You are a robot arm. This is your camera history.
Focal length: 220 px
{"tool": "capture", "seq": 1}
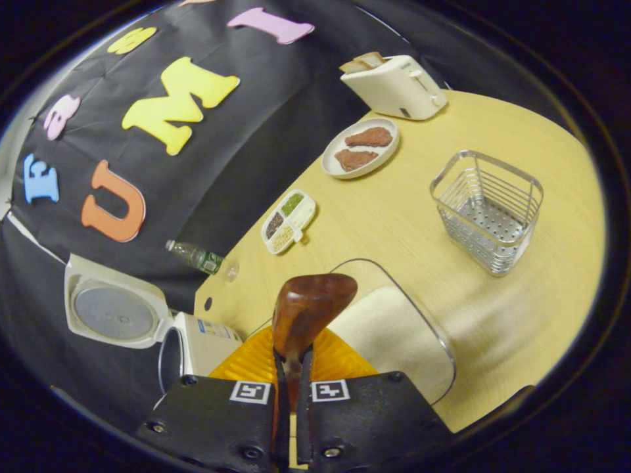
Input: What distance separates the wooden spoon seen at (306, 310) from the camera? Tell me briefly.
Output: Looks like 3.1 in.
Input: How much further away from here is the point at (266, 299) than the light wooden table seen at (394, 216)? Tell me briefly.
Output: The point at (266, 299) sits 4.7 in further back.
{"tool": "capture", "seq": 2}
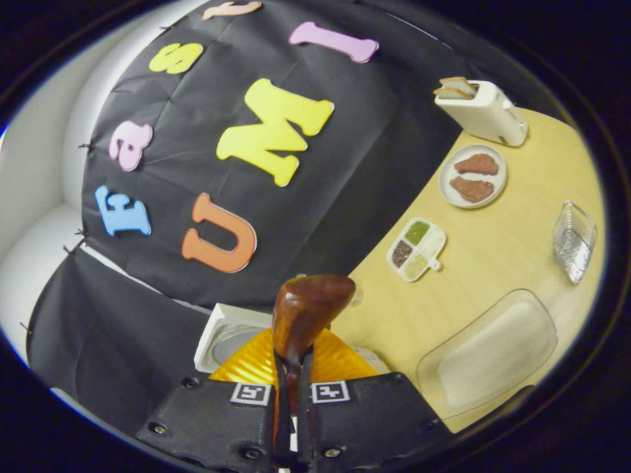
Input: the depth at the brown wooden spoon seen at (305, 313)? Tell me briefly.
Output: That's 3.1 in.
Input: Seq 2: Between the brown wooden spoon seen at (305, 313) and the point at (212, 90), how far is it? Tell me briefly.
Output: The distance is about 33.2 in.
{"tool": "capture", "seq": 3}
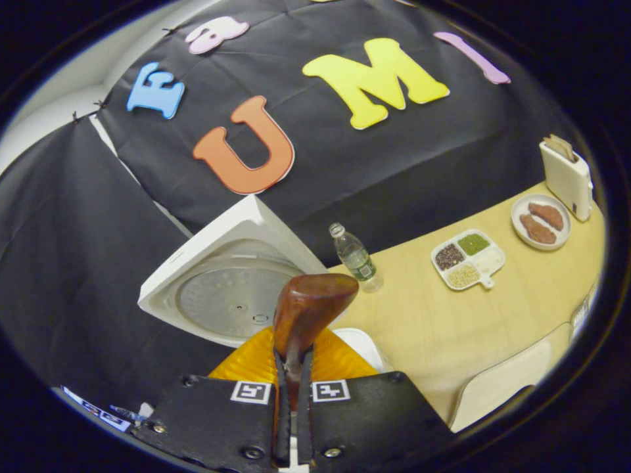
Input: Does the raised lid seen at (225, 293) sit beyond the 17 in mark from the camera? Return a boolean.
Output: false
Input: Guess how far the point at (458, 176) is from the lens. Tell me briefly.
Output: The camera is 20.8 in from the point at (458, 176).
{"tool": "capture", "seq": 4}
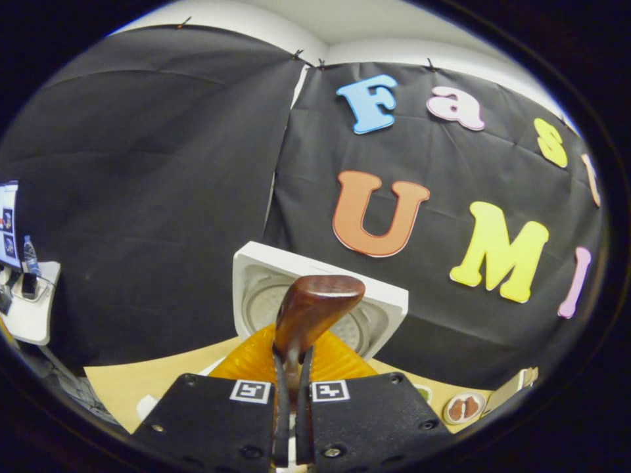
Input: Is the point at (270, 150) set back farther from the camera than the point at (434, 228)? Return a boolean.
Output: true
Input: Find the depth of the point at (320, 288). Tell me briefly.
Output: About 3.2 in from the camera.
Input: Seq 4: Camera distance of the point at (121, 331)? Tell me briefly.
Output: Around 21.8 in.
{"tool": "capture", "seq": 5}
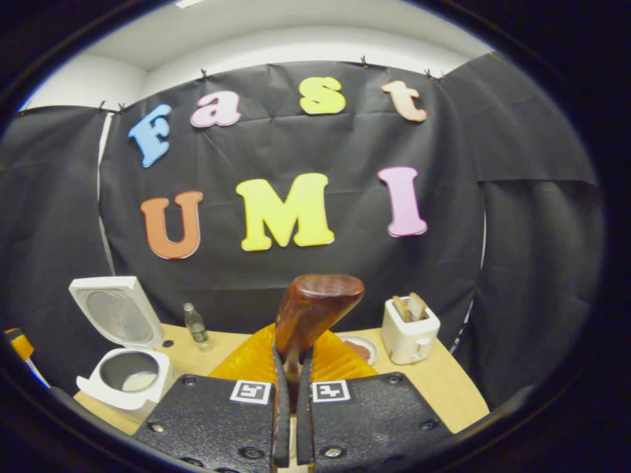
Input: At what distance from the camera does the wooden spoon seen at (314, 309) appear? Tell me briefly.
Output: I'd estimate 3.1 in.
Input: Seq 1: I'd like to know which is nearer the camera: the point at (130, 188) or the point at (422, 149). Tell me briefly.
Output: The point at (422, 149).
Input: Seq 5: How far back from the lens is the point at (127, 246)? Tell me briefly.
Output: 28.8 in, roughly.
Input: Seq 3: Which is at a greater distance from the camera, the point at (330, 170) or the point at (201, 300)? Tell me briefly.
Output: I'd go with the point at (330, 170).
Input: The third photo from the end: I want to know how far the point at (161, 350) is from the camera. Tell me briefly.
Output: I'd estimate 24.4 in.
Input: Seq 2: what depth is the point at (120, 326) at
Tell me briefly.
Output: It's roughly 24.3 in from the lens.
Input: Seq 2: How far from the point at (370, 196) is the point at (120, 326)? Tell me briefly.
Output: Estimated: 52.5 in.
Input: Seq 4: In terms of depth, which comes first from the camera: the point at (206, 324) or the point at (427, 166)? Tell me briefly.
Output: The closer one is the point at (427, 166).
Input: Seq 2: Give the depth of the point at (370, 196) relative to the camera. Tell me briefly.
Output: Estimated at 27.7 in.
